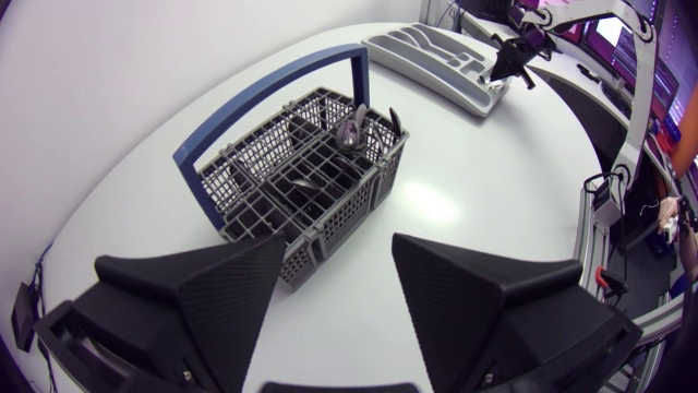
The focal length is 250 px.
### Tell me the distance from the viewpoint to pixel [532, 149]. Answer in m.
Roughly 0.420m from the viewpoint.

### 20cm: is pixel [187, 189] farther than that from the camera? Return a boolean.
true

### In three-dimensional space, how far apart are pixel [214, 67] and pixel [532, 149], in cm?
Straight line: 79.8cm.

